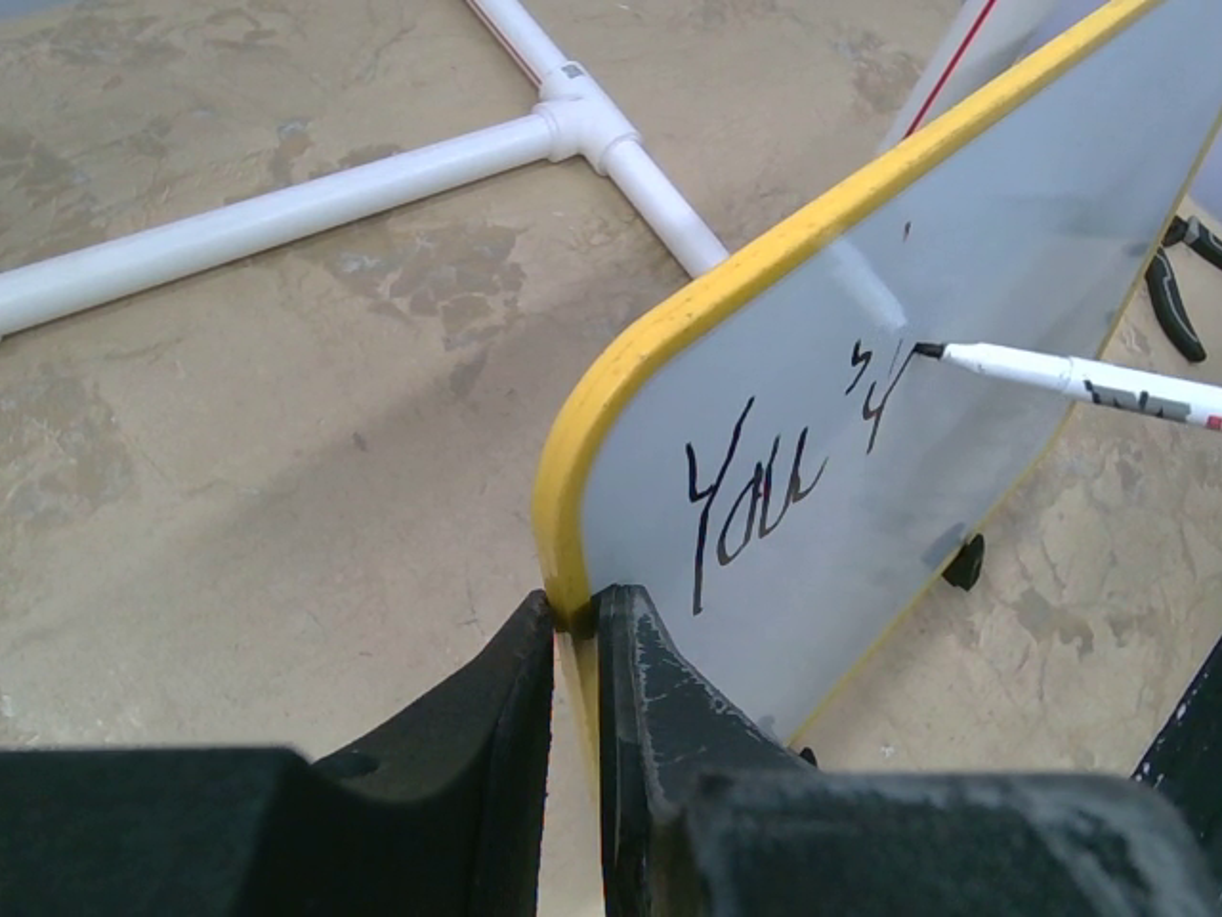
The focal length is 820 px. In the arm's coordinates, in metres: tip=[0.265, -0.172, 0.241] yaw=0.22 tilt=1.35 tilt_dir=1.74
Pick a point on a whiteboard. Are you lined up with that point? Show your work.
Whiteboard: pixel (776, 469)
Going straight down, the gripper lands at: (591, 600)
Gap right in the image ≈ 0.037 m
Gap up in the image ≈ 0.030 m
Image right, in the arm's axes = (cos(yaw), sin(yaw)) = (cos(0.22), sin(0.22)) = (0.976, 0.218)
Image up, in the arm's axes = (-sin(yaw), cos(yaw)) = (-0.218, 0.976)
Move = gap right × image right + gap up × image up = 0.037 × (0.976, 0.218) + 0.030 × (-0.218, 0.976) = (0.030, 0.037) m
New position = tip + move = (0.265, -0.172) + (0.030, 0.037) = (0.295, -0.135) m
Distance to move = √(0.030² + 0.037²) = 0.048 m
Lined up (within 0.02 m)? 0.048 ≥ 0.02, so no
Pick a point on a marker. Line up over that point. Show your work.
Marker: pixel (1221, 409)
Going straight down, the gripper lands at: (591, 600)
Gap right in the image ≈ 0.141 m
Gap up in the image ≈ 0.049 m
Image right, in the arm's axes = (cos(yaw), sin(yaw)) = (cos(0.22), sin(0.22)) = (0.976, 0.218)
Image up, in the arm's axes = (-sin(yaw), cos(yaw)) = (-0.218, 0.976)
Move = gap right × image right + gap up × image up = 0.141 × (0.976, 0.218) + 0.049 × (-0.218, 0.976) = (0.127, 0.079) m
New position = tip + move = (0.265, -0.172) + (0.127, 0.079) = (0.392, -0.093) m
Distance to move = √(0.127² + 0.079²) = 0.150 m
Lined up before moving (within 0.02 m)? 0.150 ≥ 0.02, so no
